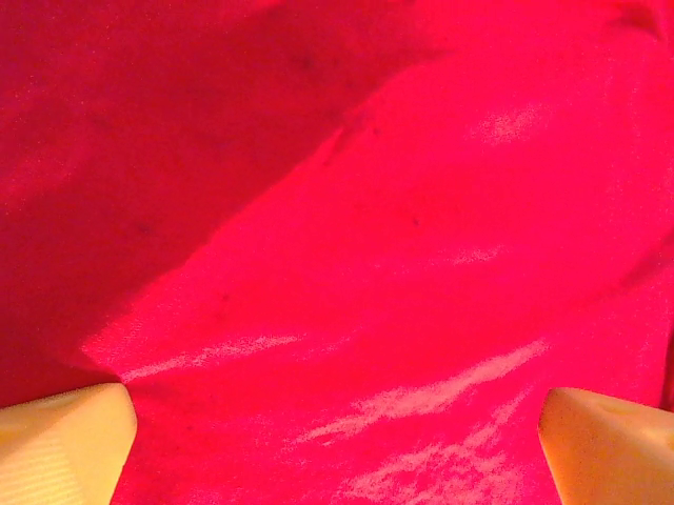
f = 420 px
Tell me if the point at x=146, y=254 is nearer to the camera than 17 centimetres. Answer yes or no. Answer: yes
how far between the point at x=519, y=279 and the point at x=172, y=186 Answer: ~15.6 centimetres
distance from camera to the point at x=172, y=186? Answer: ~9.1 centimetres
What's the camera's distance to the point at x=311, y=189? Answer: ~11.2 centimetres
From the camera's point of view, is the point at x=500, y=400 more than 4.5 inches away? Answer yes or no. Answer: yes
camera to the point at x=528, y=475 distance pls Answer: ~22.2 centimetres
